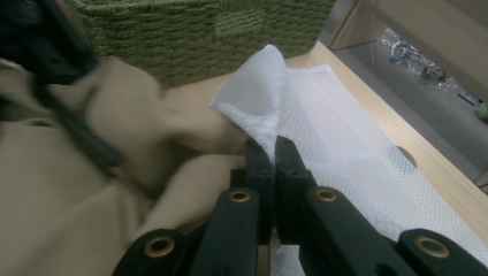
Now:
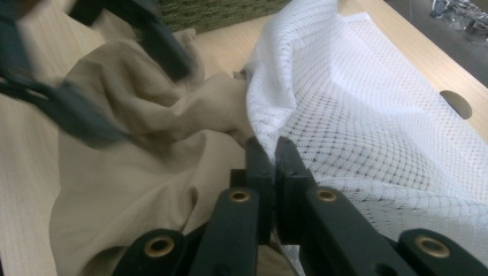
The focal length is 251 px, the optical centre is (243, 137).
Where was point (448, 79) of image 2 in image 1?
[395, 134]
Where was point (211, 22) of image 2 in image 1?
[176, 80]
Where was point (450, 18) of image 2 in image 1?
[407, 64]
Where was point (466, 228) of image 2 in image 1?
out of view
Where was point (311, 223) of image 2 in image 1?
on the gripper
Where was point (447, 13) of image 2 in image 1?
[404, 59]
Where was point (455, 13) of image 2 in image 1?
[410, 60]
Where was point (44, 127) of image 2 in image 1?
out of view
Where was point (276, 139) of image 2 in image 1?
moved
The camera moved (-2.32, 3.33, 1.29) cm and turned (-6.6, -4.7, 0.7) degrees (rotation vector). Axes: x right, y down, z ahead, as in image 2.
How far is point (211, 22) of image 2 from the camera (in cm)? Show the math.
In image 1: (176, 80)
Lens distortion: small
Without the rotation = (176, 80) rotated by (6.6, 4.7, -0.7) degrees = (195, 51)
Shift in y = 51 - 22 = 29 px
Pixels from centre = 51 - 137 = -86 px
Depth = (focal length * move down - pixels from centre * move ahead) / shift = (251 * 3.33 - (-86) * 1.29) / 29 = (835.83 - (-110.94)) / 29 = 946.77 / 29 = 32.6 cm
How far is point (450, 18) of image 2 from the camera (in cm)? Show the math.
In image 1: (407, 64)
Lens distortion: small
Without the rotation = (407, 64) rotated by (6.6, 4.7, -0.7) degrees = (445, 23)
Shift in x = 445 - 450 = -5 px, too small to triangulate
Depth by eye: about 181.0 cm
